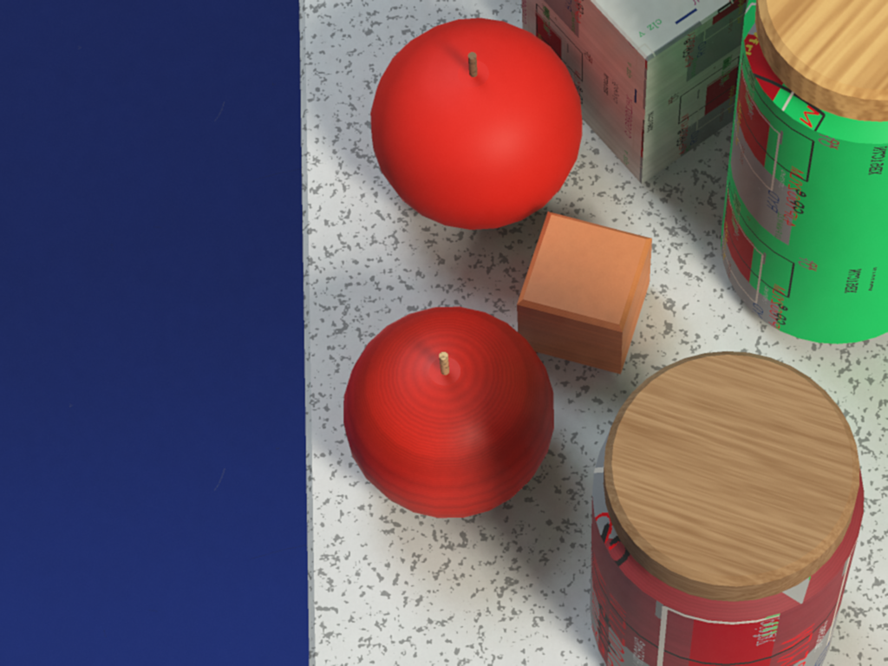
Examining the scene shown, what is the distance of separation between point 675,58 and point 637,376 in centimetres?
9.9

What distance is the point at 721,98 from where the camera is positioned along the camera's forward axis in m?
0.853

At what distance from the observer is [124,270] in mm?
1684

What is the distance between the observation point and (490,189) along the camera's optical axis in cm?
81.8

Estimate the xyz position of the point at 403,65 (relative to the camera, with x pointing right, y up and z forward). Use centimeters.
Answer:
(-1.2, 8.1, 82.6)

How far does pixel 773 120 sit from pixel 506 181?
0.109m

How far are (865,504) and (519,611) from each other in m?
0.108

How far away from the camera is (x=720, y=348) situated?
83.9 centimetres

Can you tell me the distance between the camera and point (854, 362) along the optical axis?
0.835 meters

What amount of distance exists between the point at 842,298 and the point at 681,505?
0.441 ft

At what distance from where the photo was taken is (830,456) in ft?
2.291

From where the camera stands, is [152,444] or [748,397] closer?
[748,397]

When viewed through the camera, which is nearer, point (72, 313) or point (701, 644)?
point (701, 644)

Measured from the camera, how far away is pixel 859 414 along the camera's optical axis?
0.827 meters

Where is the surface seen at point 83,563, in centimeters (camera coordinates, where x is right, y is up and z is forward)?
(-21.1, -13.5, 160.2)

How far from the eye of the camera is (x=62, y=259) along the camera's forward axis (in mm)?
1689

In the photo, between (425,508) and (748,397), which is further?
(425,508)
